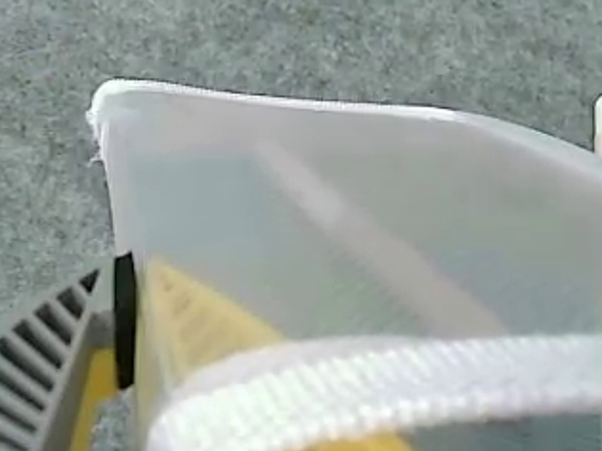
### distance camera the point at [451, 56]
Approximately 0.309 m

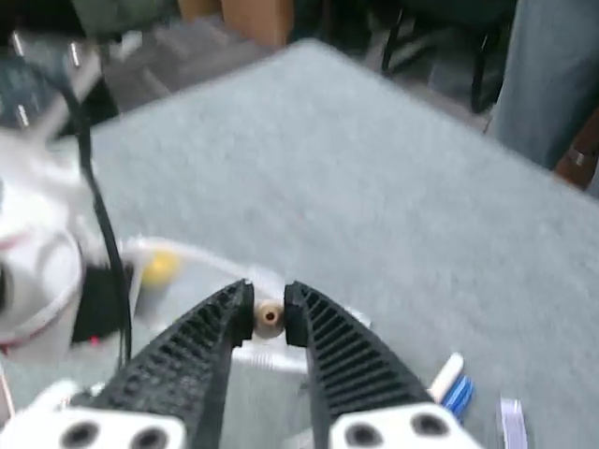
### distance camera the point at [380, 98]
Approximately 0.542 m

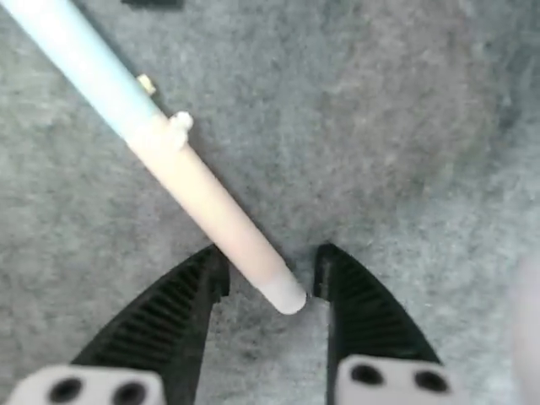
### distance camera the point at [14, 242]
Approximately 0.119 m

